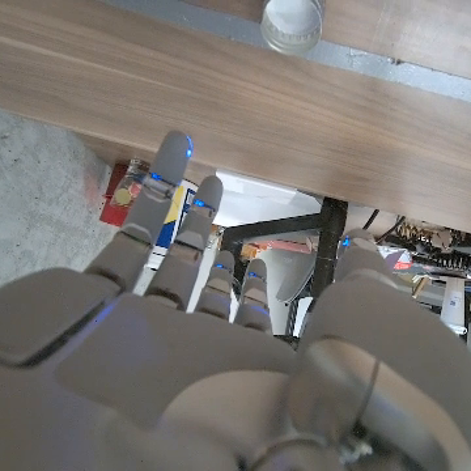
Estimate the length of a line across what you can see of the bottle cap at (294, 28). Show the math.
Actual span ~ 3.7 cm
Edge pixels: (261, 28), (321, 28)
Apparent span = 321 - 261 = 60 px
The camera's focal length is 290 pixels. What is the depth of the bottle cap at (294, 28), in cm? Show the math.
Distance = focal length * actual span / apparent span = 290 * 3.7 / 60 = 17.9 cm
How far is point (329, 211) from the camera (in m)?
0.511
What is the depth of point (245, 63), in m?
0.226
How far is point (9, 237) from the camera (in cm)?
49.3
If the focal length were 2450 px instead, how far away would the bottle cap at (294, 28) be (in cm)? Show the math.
Distance = focal length * actual span / apparent span = 2450 * 3.7 / 60 = 151.1 cm
